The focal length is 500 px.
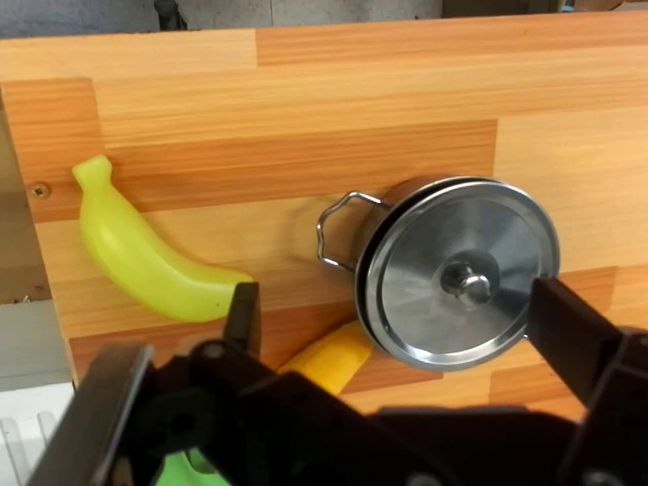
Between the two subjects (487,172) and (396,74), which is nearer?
(396,74)

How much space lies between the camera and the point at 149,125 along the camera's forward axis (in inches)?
8.48

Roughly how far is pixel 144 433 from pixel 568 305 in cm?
11.4

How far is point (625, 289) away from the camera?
0.30 metres

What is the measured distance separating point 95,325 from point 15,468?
97 millimetres

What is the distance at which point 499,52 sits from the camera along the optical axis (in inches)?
9.24

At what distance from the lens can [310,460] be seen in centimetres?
7.9

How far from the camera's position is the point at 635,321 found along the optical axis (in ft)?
1.02

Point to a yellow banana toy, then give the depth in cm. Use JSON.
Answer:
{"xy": [157, 262], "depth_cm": 21.3}

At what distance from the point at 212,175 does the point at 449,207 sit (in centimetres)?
10.9

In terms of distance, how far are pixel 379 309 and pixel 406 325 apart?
0.64 inches

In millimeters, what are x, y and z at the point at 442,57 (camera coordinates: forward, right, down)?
(231, 55, -86)

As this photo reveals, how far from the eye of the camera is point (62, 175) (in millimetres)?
215

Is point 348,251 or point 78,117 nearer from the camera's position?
point 78,117

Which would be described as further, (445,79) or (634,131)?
(634,131)

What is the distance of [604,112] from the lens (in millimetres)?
257

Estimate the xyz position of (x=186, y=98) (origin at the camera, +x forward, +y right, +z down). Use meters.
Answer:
(0.215, -0.060, -0.063)

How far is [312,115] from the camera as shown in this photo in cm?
22.8
